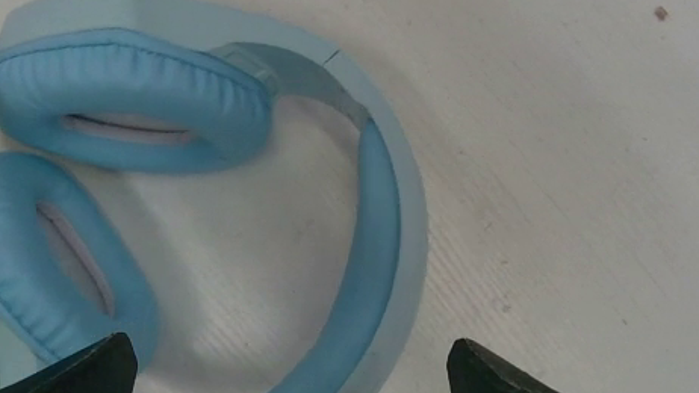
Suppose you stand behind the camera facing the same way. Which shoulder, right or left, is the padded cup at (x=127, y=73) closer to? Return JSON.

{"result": "left"}

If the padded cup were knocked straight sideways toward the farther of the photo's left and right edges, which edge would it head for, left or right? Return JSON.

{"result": "right"}

